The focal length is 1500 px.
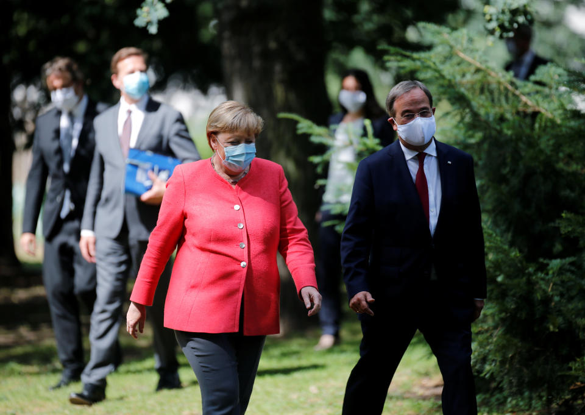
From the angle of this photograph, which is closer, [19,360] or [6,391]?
[6,391]

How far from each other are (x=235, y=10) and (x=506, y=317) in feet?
29.5

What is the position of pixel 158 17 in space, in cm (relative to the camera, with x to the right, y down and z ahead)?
(-97, -138, 1091)

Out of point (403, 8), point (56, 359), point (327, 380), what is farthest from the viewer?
point (403, 8)

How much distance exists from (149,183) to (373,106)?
13.9 feet

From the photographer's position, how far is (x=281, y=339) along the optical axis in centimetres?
1758

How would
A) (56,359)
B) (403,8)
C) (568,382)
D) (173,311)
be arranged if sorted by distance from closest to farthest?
1. (173,311)
2. (568,382)
3. (56,359)
4. (403,8)

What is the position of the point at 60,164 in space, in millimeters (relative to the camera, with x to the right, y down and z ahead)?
(-2040, -375, 13203)

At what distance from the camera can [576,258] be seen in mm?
9219

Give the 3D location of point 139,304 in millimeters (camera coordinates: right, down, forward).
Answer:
(-777, 493, 7641)

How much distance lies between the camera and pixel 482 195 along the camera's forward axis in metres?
10.7

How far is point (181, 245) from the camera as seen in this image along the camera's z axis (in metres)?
7.76

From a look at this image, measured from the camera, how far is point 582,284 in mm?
8797

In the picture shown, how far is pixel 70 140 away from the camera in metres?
13.2

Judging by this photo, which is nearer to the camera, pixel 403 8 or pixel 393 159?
pixel 393 159

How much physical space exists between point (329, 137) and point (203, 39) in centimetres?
1513

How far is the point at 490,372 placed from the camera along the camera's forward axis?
31.1 ft

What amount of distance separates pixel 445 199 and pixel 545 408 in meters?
2.61

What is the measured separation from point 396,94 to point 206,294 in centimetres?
153

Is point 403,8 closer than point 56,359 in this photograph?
No

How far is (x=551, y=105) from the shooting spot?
10695 millimetres

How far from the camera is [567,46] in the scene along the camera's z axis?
3909 cm

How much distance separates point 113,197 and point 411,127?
15.0ft
